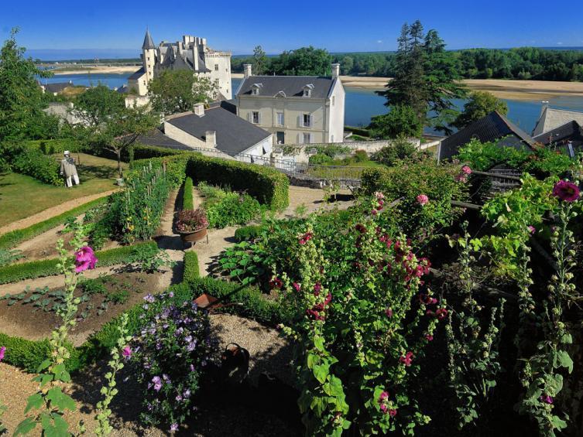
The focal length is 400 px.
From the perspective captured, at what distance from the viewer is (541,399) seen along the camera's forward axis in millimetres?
3560

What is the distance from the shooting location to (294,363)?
4.80 meters

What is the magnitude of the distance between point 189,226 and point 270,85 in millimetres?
35155

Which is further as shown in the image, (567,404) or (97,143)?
(97,143)

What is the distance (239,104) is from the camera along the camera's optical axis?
148 ft

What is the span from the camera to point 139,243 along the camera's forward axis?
12622mm

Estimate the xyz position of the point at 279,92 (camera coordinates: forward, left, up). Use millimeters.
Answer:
(43152, 1235, 13725)

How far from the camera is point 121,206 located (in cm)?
1342

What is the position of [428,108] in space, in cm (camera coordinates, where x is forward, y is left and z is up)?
(5264, -1842, 1476)

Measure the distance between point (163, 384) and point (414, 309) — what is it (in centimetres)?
401

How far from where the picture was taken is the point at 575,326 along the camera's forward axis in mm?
3776

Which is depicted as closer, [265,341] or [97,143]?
[265,341]

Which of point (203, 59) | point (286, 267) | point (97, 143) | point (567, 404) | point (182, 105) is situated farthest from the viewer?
point (203, 59)

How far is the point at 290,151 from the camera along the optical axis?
37238 mm

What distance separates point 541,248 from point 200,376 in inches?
216

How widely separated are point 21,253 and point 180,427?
31.2 feet

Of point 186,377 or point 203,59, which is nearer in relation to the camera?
point 186,377

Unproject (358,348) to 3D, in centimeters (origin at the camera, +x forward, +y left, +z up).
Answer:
(423, -72, -140)

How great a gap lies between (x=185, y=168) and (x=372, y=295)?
60.8ft

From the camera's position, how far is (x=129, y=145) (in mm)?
22731

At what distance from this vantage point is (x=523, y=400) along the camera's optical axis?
3469 millimetres

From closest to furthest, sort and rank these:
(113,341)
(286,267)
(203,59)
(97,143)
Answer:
(113,341) < (286,267) < (97,143) < (203,59)

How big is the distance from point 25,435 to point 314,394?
16.3 ft
